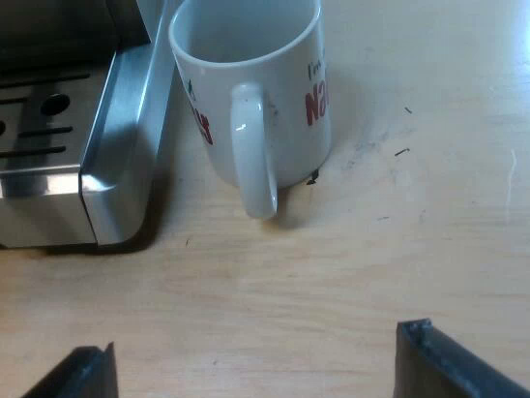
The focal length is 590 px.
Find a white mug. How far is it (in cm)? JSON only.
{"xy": [256, 87], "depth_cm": 29.5}
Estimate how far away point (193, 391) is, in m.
0.296
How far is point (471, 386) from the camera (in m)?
0.086
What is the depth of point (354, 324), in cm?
30.1
